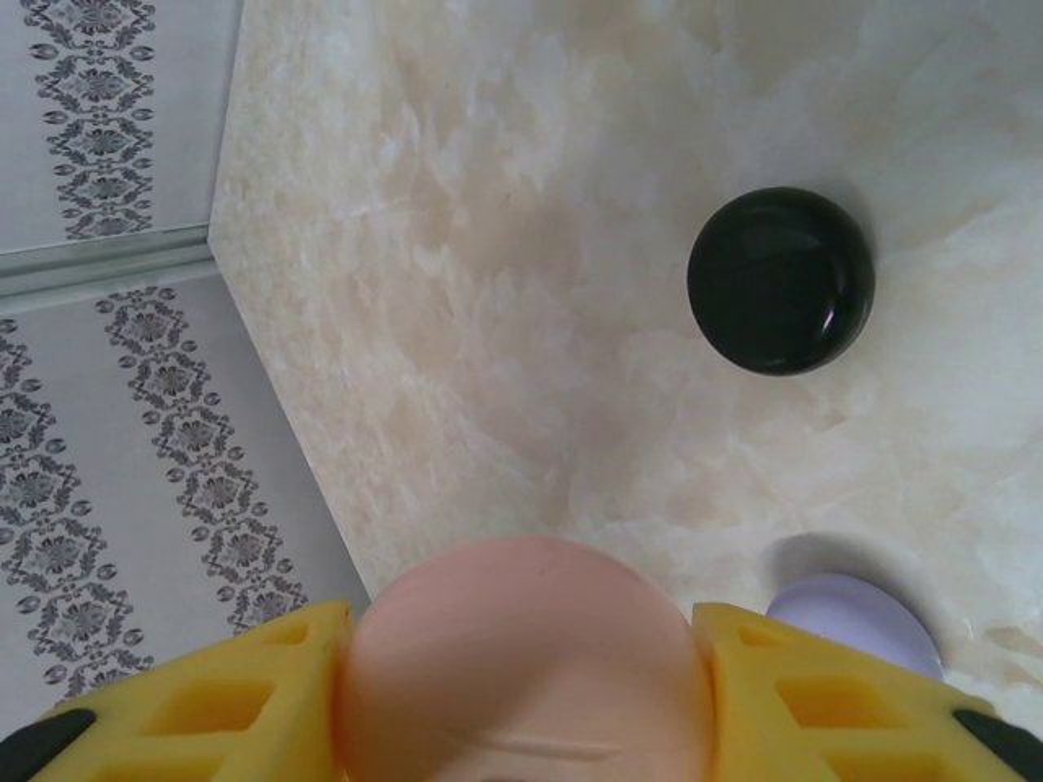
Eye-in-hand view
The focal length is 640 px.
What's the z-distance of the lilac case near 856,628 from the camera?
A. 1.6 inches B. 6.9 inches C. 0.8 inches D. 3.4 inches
B.
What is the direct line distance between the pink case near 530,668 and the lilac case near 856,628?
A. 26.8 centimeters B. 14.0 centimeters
B.
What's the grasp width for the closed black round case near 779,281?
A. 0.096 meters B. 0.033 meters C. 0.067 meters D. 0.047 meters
D.
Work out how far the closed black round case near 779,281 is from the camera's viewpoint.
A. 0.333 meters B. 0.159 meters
B.
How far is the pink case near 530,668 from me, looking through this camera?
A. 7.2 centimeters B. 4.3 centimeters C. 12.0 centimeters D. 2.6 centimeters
A.
